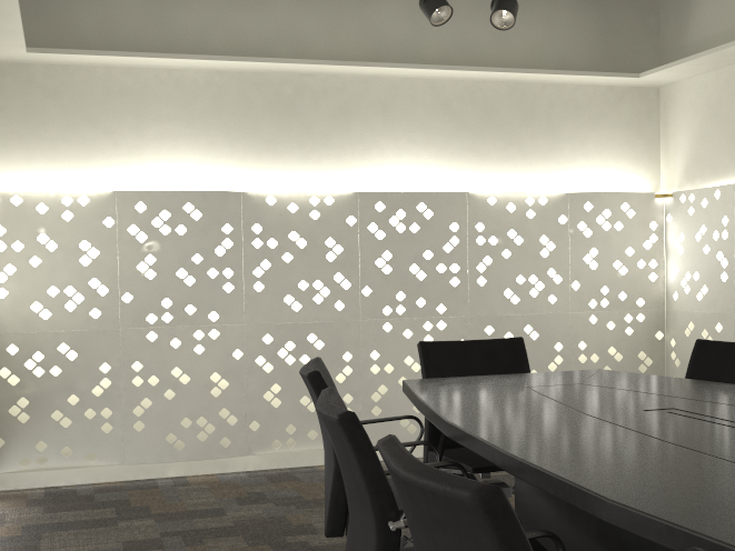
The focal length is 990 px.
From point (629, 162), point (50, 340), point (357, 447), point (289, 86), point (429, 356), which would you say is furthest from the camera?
point (629, 162)

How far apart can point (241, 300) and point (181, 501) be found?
3.37 feet

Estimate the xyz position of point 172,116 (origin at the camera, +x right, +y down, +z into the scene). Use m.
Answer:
(-0.96, -0.78, 4.87)

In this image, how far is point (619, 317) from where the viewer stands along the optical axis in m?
5.48

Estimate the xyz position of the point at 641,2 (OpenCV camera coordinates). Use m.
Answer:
(1.55, -1.55, 5.65)

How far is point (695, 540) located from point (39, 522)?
3301 millimetres

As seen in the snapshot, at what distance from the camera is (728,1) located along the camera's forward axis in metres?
5.10

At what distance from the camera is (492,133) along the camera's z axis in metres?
5.38

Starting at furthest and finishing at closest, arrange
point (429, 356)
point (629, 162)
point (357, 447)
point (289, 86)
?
1. point (629, 162)
2. point (289, 86)
3. point (429, 356)
4. point (357, 447)

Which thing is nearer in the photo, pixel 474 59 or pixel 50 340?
pixel 50 340

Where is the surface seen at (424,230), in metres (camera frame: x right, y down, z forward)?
(0.29, -0.23, 5.10)

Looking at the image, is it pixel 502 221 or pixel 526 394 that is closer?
pixel 526 394

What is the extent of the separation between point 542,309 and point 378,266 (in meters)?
0.92

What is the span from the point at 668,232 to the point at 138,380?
298 cm

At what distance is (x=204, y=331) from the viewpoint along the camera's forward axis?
480 centimetres

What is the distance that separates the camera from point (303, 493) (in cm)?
446

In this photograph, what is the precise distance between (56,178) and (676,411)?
3.30m

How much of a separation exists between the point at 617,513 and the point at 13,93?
13.0 ft

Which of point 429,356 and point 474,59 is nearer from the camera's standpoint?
point 429,356

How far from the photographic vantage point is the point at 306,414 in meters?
4.94

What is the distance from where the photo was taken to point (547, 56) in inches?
216

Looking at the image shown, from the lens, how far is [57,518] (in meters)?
4.09

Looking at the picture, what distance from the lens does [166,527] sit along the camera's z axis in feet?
12.9
